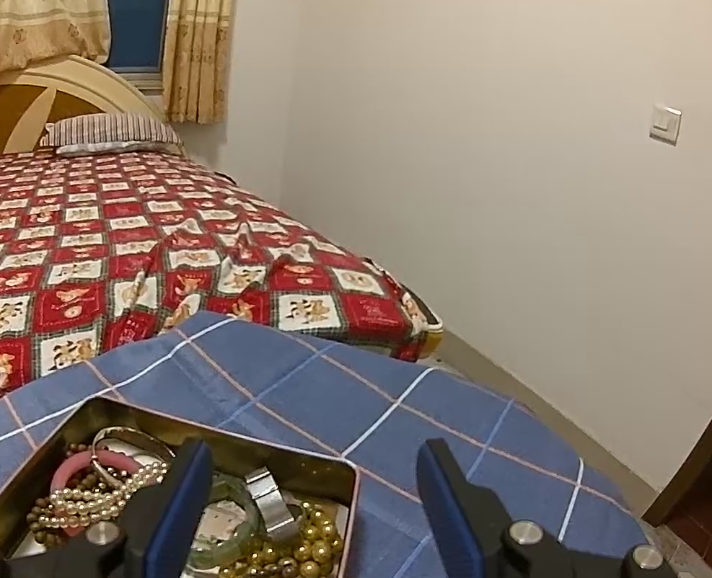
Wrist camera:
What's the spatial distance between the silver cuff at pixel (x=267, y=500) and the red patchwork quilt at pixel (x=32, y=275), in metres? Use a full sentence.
The real-world distance between the silver cuff at pixel (x=267, y=500) and the red patchwork quilt at pixel (x=32, y=275) is approximately 0.482 m.
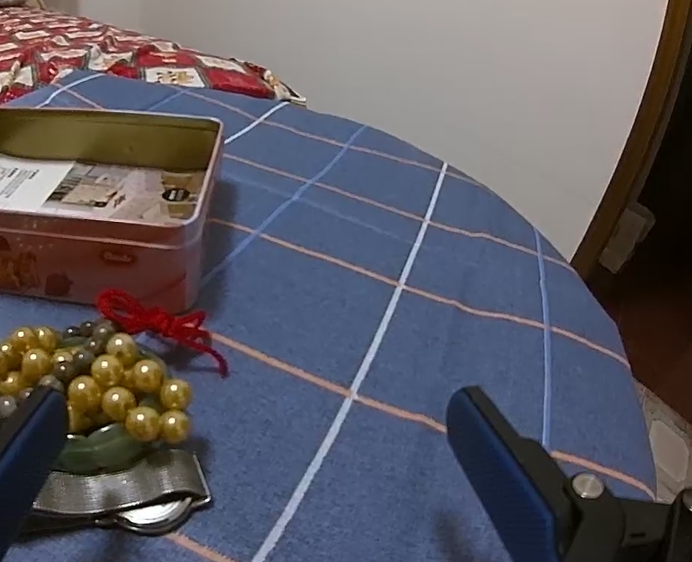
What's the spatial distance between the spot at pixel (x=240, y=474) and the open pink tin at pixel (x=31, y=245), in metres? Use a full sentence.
The real-world distance between the spot at pixel (x=240, y=474) and the open pink tin at pixel (x=31, y=245) is approximately 0.137 m.
